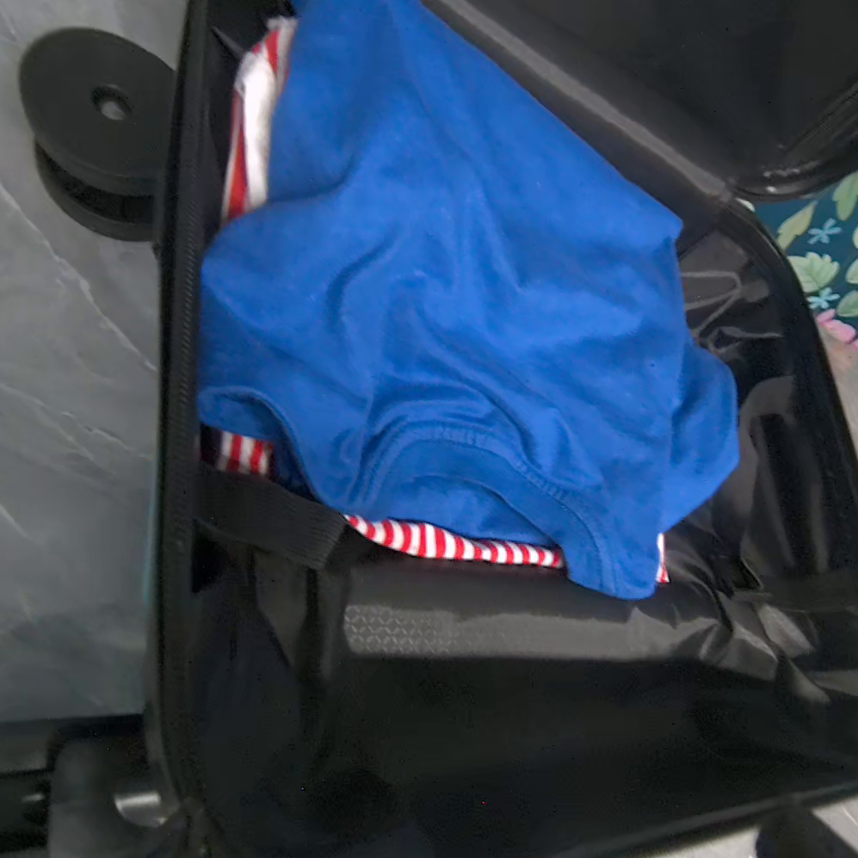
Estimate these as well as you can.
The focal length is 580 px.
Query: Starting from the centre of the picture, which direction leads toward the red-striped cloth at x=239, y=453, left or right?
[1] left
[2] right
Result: [1]
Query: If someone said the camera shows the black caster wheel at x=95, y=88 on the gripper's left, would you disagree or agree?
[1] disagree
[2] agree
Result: [2]
